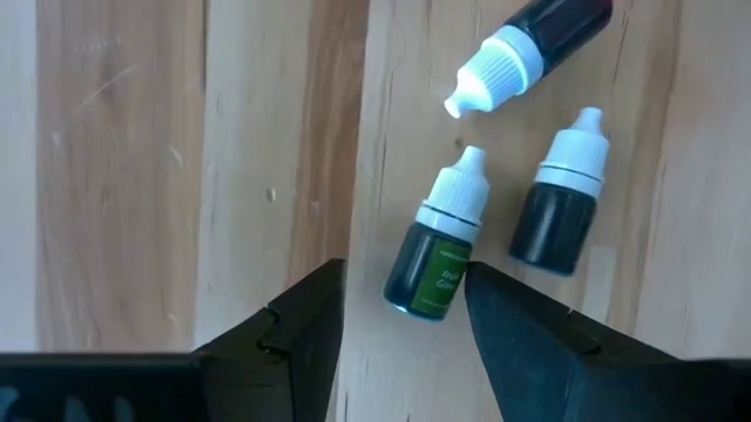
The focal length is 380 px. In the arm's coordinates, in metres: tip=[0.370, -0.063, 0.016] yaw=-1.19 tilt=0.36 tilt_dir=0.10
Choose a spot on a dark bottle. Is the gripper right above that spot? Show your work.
Dark bottle: at (559, 210)
Going straight down, the gripper lands at: (413, 281)
Gap right in the image ≈ 0.037 m
Gap up in the image ≈ 0.021 m
Image right, in the arm's axes = (cos(yaw), sin(yaw)) = (cos(-1.19), sin(-1.19)) = (0.372, -0.928)
Image up, in the arm's axes = (-sin(yaw), cos(yaw)) = (0.928, 0.372)
Move = gap right × image right + gap up × image up = 0.037 × (0.372, -0.928) + 0.021 × (0.928, 0.372) = (0.033, -0.027) m
Target = tip + move = (0.370, -0.063) + (0.033, -0.027) = (0.403, -0.090) m
Length of the move = √(0.033² + (-0.027)²) = 0.043 m
Lined up (within 0.02 m)? 0.043 ≥ 0.02, so no
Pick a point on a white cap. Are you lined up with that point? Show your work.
White cap: at (499, 74)
Going straight down, the gripper lands at: (413, 281)
Gap right in the image ≈ 0.021 m
Gap up in the image ≈ 0.056 m
Image right, in the arm's axes = (cos(yaw), sin(yaw)) = (cos(-1.19), sin(-1.19)) = (0.372, -0.928)
Image up, in the arm's axes = (-sin(yaw), cos(yaw)) = (0.928, 0.372)
Move = gap right × image right + gap up × image up = 0.021 × (0.372, -0.928) + 0.056 × (0.928, 0.372) = (0.060, 0.001) m
Target = tip + move = (0.370, -0.063) + (0.060, 0.001) = (0.430, -0.062) m
Length of the move = √(0.060² + 0.001²) = 0.060 m
Lined up (within 0.02 m)? 0.060 ≥ 0.02, so no
